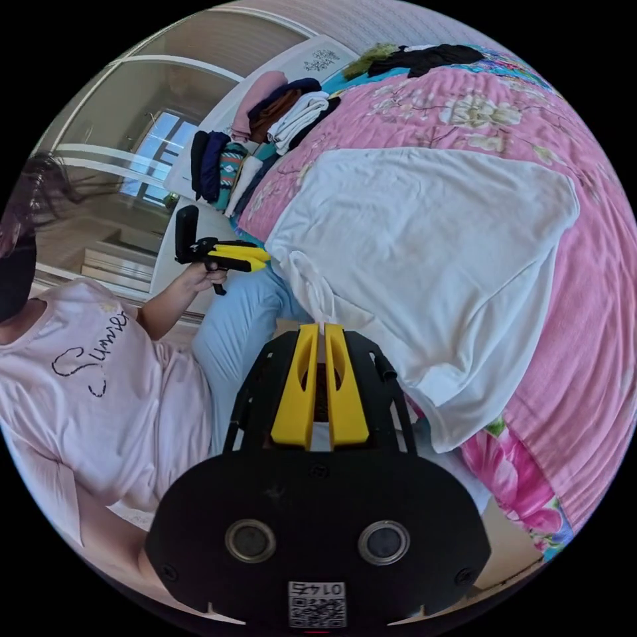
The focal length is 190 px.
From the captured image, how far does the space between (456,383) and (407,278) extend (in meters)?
0.111

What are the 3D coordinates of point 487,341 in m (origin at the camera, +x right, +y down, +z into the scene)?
(0.137, 0.013, 0.116)

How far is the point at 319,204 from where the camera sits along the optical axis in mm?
299

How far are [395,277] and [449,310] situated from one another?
6.8 centimetres

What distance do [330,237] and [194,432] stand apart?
0.383 m

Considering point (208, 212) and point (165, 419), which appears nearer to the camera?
point (165, 419)

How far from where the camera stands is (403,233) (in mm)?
183

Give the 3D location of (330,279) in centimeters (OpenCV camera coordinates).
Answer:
(1.5, -6.6, 26.3)

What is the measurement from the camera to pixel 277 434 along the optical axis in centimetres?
5.9

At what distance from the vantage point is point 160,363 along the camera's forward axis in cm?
25.2

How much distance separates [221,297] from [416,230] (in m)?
0.439

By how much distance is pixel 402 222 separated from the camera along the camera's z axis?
0.185m

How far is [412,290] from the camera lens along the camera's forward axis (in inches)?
6.74

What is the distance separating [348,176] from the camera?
263 millimetres

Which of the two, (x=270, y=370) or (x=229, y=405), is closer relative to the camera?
(x=270, y=370)

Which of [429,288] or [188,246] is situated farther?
[188,246]

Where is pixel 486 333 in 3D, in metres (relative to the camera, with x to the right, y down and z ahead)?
(0.137, 0.006, 0.117)

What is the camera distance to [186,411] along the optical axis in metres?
0.244

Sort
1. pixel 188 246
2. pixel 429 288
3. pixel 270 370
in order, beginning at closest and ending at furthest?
pixel 270 370
pixel 429 288
pixel 188 246

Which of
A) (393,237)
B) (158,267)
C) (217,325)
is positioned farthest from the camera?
(158,267)

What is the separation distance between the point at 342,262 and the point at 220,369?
30.7 centimetres

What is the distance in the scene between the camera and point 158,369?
0.792 ft

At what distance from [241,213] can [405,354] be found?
87.5 cm
